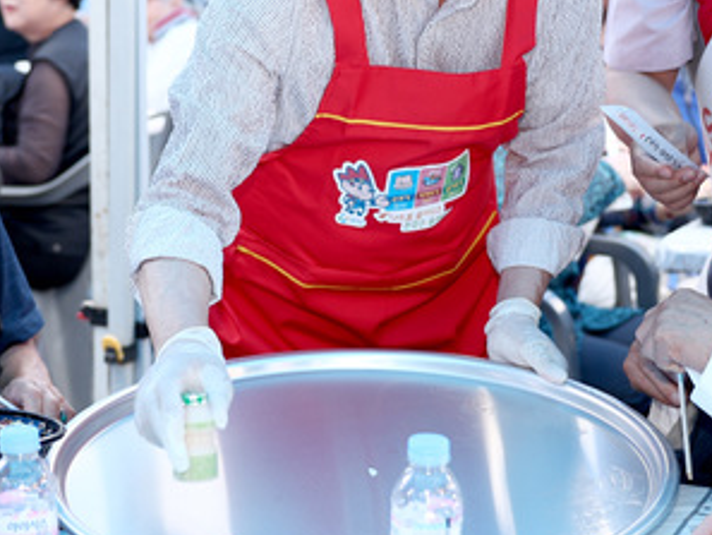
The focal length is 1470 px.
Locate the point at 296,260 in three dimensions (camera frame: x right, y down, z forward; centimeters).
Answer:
(-10, -1, 256)

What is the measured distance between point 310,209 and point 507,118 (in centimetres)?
38

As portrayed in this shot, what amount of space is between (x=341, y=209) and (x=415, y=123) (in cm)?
19

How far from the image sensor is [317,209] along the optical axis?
98.2 inches

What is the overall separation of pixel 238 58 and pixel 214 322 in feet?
1.63

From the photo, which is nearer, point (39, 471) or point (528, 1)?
point (39, 471)

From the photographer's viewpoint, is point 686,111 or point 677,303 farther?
point 686,111

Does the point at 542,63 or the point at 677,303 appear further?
the point at 542,63

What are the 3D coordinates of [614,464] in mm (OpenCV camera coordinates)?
(370, 280, 2159)

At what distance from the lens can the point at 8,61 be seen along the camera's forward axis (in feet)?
19.6

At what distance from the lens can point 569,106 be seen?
2636 mm

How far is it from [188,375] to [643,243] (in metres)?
3.62

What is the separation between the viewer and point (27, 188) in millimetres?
5003

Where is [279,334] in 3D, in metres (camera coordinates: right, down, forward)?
(-0.14, 0.12, 2.60)

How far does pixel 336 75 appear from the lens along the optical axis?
2.41m

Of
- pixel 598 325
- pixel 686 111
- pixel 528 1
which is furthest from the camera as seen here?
pixel 686 111

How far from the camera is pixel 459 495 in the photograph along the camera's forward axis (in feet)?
6.26

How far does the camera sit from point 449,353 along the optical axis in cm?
248

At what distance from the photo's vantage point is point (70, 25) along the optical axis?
5.20 m

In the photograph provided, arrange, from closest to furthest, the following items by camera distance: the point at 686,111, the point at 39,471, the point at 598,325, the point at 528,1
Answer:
the point at 39,471
the point at 528,1
the point at 598,325
the point at 686,111

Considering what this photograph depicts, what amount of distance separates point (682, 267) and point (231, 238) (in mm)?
2874

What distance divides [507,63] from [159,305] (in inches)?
29.1

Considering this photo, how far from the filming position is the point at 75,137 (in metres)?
5.16
